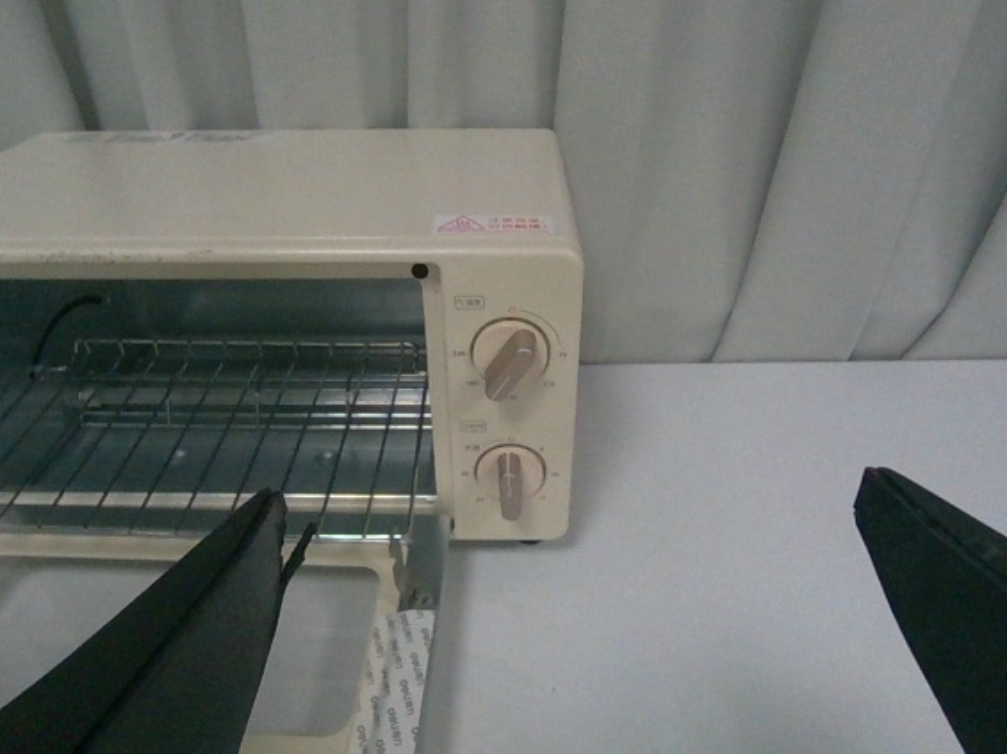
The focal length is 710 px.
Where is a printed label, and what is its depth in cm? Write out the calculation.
Location: (396, 669)
Edges: (363, 677), (423, 687)
Size in the image = sqrt((423 - 363)^2 + (687 - 677)^2) = 61 px
True size: about 3.0 cm
Distance = focal length * true size / size in the image = 710 * 3.0 / 61 = 34.9 cm
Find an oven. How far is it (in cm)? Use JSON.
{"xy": [79, 407], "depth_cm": 46.6}
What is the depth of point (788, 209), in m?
0.491
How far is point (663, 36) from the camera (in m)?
0.441
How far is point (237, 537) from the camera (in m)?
0.087
